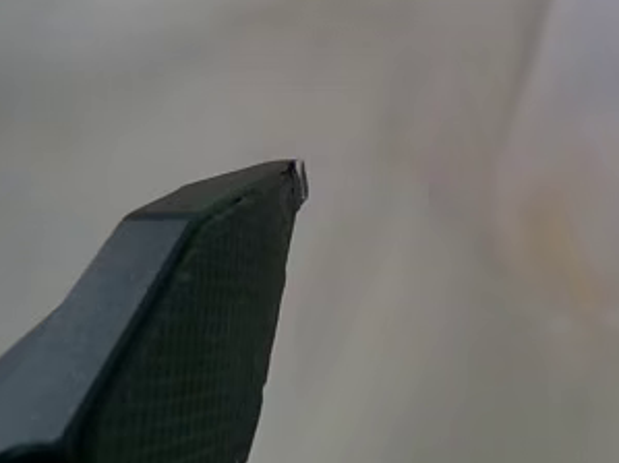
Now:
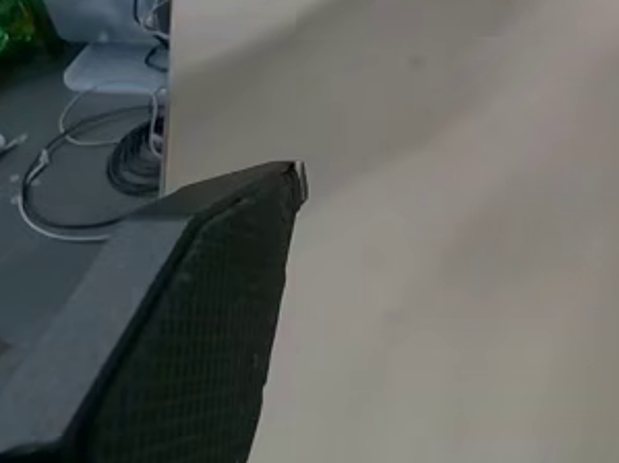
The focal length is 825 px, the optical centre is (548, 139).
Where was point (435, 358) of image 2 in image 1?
hidden
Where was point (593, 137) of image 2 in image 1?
[327, 80]
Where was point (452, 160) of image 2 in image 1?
[188, 123]
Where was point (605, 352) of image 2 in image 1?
[371, 259]
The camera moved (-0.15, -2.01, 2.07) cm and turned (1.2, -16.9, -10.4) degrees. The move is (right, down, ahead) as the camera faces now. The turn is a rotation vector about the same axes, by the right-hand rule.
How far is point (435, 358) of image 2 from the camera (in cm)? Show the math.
In image 1: hidden, so can't triangulate
Depth ≈ 21.4 cm
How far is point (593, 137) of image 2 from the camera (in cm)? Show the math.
In image 1: (327, 80)
Lens distortion: small
Corrected for the turn = (327, 80) rotated by (-1.2, 16.9, 10.4) degrees = (586, 83)
Parallax in y = 83 − 137 = -54 px
Pixels from centre = 83 − 139 = -56 px
Depth = (focal length × move down − pixels from centre × move ahead) / parallax = (825 × (-2.01) − (-56) × 2.07) / (-54) = (-1658.25 − (-115.92)) / (-54) = -1542.33 / (-54) = 28.6 cm
